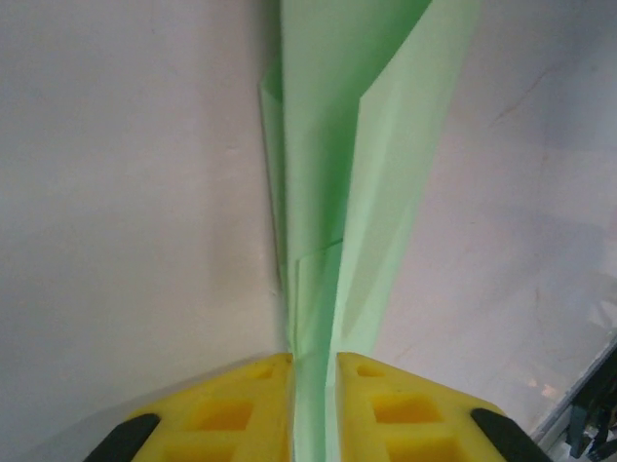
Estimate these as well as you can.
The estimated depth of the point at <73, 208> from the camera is 6.4 cm.
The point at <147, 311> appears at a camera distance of 7.7 cm.
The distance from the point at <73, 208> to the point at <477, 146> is 11.7 cm.
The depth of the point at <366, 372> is 8.1 cm.
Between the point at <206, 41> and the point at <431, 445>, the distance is 7.8 cm.
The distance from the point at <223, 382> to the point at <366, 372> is 3.0 cm.
